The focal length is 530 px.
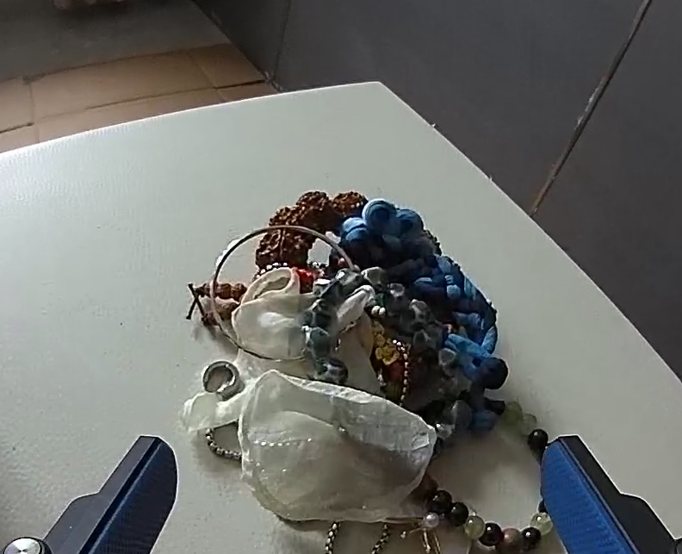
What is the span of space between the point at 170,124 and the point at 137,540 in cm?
24.1

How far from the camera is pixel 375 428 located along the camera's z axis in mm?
147

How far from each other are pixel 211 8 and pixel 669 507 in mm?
1587

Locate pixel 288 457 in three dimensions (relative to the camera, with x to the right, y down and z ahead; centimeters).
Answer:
(-1.5, 5.1, 14.4)

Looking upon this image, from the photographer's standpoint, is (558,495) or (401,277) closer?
(558,495)

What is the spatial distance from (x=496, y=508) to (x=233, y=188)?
0.181m

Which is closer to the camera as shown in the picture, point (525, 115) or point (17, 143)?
point (525, 115)

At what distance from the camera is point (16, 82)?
104.8 centimetres

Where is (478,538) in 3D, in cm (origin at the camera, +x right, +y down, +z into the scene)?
(4.4, 8.4, 15.3)

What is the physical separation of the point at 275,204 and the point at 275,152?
0.138 feet

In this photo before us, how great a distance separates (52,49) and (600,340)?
1.446m

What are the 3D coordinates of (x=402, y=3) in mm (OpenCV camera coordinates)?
(97, -447, 779)

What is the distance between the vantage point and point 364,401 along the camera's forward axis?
0.457ft

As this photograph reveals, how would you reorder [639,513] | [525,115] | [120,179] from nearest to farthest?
[639,513]
[120,179]
[525,115]

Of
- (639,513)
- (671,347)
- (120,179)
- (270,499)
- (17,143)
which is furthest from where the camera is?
(17,143)

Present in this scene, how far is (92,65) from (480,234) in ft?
4.062

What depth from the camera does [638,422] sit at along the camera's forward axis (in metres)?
0.199

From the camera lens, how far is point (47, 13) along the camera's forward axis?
131.4cm

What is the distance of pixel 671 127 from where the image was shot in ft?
1.599

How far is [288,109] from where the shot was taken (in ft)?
0.999

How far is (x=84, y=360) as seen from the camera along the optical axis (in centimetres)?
17.1

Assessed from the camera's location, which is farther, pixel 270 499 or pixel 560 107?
pixel 560 107

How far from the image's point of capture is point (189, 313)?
194mm
